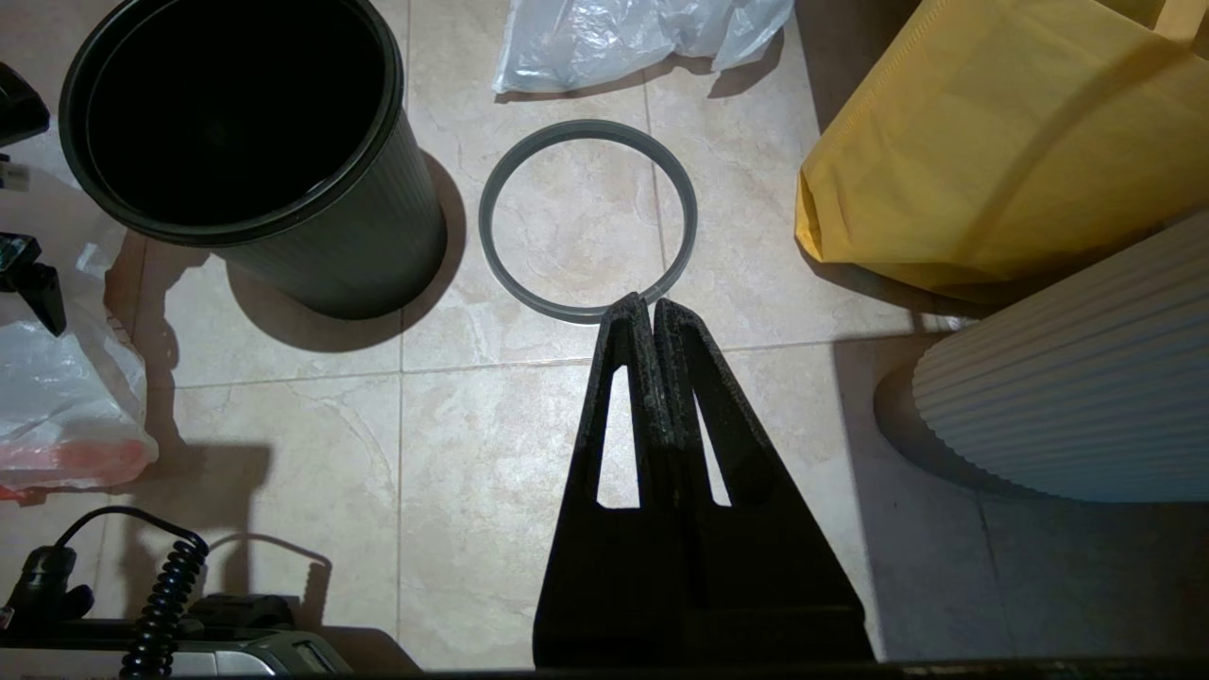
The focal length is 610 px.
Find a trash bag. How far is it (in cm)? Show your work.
Pixel: (581, 43)
Opposite edges: (503, 46), (766, 46)
Apparent size = 766 - 503 = 263 px
True size ~ 31.1 cm
Distance from the camera = focal length * true size / apparent size = 610 * 31.1 / 263 = 72.1 cm
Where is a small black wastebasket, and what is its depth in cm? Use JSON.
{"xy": [241, 149], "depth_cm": 62.2}
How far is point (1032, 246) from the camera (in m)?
0.535
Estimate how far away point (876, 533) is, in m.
0.633
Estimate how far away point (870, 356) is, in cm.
68.5
